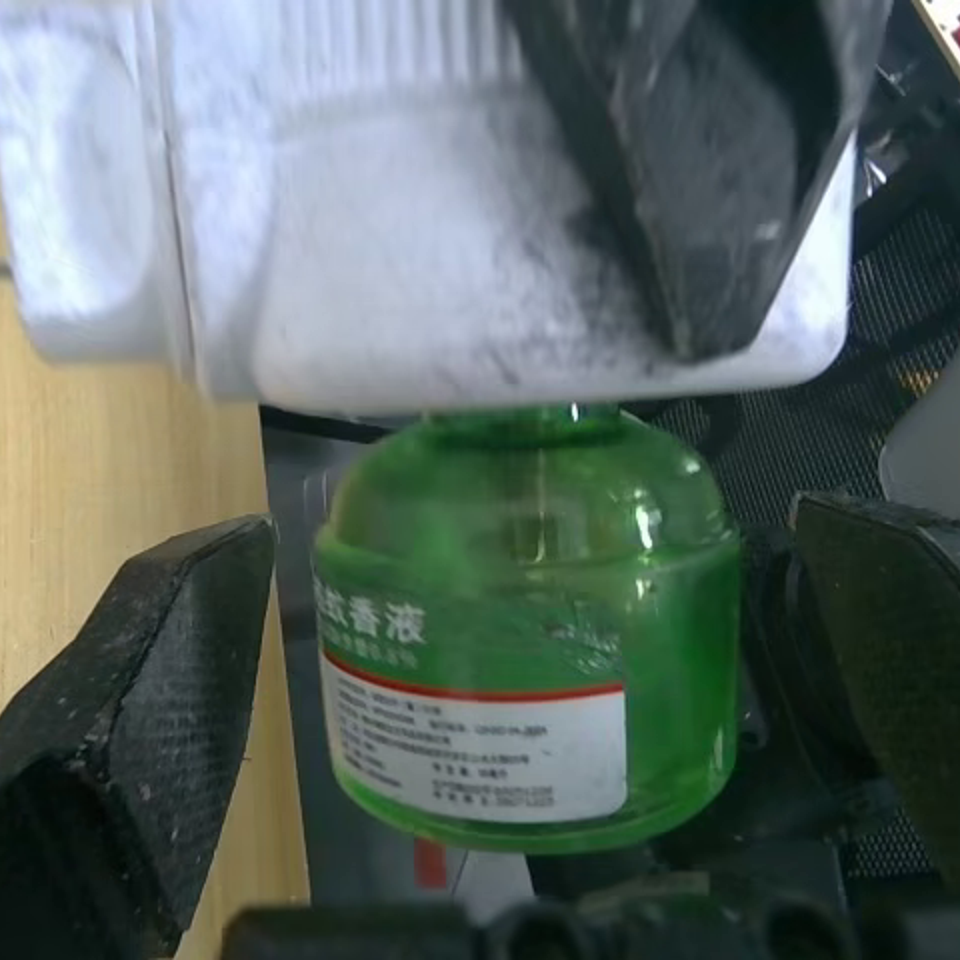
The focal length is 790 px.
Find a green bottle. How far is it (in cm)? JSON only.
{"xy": [529, 571], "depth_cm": 7.1}
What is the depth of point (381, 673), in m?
0.079
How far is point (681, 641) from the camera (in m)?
0.075
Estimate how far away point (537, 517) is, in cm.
7.1
